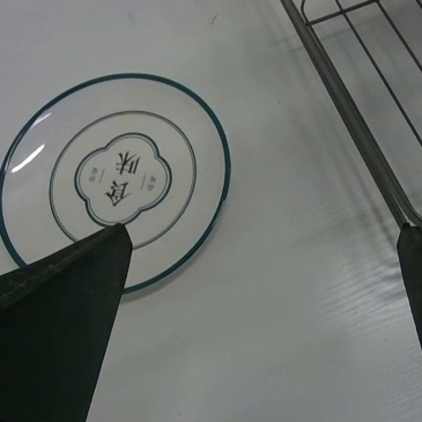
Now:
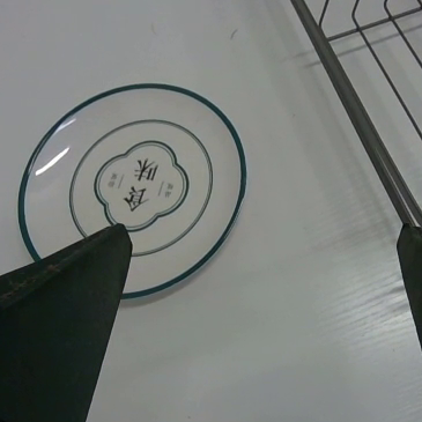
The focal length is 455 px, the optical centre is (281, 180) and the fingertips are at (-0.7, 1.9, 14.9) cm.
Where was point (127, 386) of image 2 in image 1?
[119, 384]
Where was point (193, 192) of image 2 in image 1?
[177, 185]
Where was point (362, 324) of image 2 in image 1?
[353, 314]
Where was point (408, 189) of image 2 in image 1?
[396, 179]
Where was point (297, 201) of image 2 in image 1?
[284, 191]
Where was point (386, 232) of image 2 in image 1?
[375, 220]
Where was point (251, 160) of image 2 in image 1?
[235, 150]
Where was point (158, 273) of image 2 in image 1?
[145, 268]
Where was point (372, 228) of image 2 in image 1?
[361, 216]
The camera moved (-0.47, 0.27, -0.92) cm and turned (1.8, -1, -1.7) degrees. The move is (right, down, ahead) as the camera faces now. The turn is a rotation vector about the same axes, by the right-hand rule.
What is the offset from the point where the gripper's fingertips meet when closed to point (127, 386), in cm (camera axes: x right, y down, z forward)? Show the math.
Same point in image 1: (119, 384)
Lens distortion: small
Without the rotation = (119, 384) rotated by (-1.8, 1, 1.7) degrees = (119, 395)
Parallax in y = 395 - 386 = 9 px, too small to triangulate
Estimated depth ≈ 30.7 cm
Right of the camera = (x - centre x) * depth / focal length = (127 - 281) * 30.7 / 455 = -10.4 cm
Down from the camera = (y - centre y) * depth / focal length = (386 - 180) * 30.7 / 455 = 13.9 cm
From the fingertips = (right, down, depth) - fingertips = (-10.4, 13.9, 30.7) - (-0.7, 1.9, 14.9) = (-9.7, 12.0, 15.8) cm
Would the fingertips close on that exact spot? no
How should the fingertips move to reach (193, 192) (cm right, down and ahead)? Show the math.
Same point in image 1: (177, 185)
Lens distortion: small
Without the rotation = (177, 185) rotated by (-1.8, 1, 1.7) degrees = (185, 196)
Parallax in x = 185 - 193 = -8 px, too small to triangulate
Estimated depth ≈ 35.7 cm
Right of the camera = (x - centre x) * depth / focal length = (193 - 281) * 35.7 / 455 = -6.9 cm
Down from the camera = (y - centre y) * depth / focal length = (192 - 180) * 35.7 / 455 = 0.9 cm
From the fingertips = (right, down, depth) - fingertips = (-6.9, 0.9, 35.7) - (-0.7, 1.9, 14.9) = (-6.2, -1.0, 20.8) cm
Would the fingertips close on that exact spot? no
